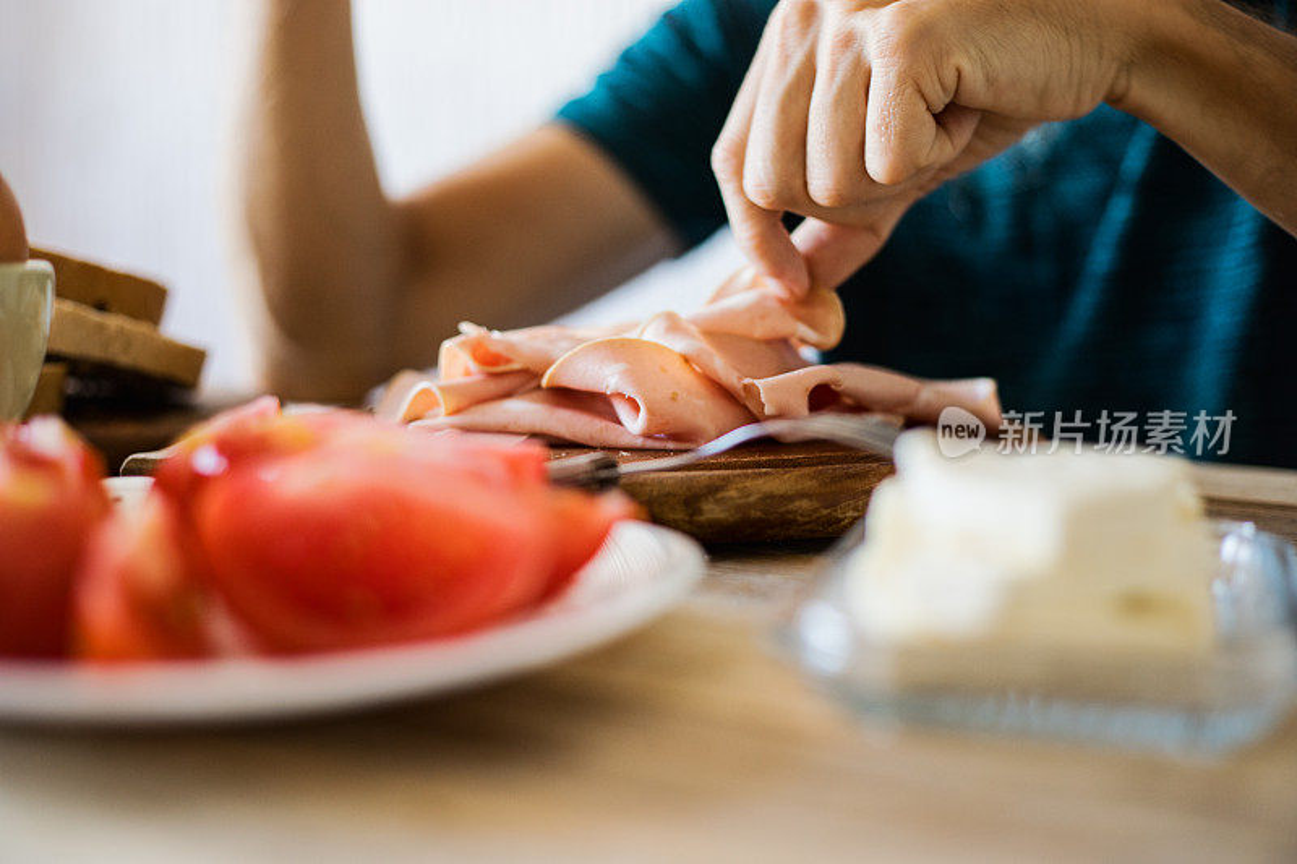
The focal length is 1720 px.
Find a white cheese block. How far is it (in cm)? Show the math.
Location: (1035, 551)
Edges: (863, 545), (1210, 558)
Size in pixels = √((1210 − 863)² + (558 − 545)²) = 347 px
Actual size ≈ 8.5 cm
Depth = focal length × actual size / size in pixels = 1720 × 8.5 / 347 = 42.1 cm
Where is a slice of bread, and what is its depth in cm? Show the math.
Location: (122, 344)
Edges: (52, 323), (201, 370)
Size in pixels = √((201 − 52)² + (370 − 323)²) = 156 px
Actual size ≈ 7.4 cm
Depth = focal length × actual size / size in pixels = 1720 × 7.4 / 156 = 81.6 cm
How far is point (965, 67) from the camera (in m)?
0.69
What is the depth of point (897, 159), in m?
0.69
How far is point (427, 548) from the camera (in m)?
0.42
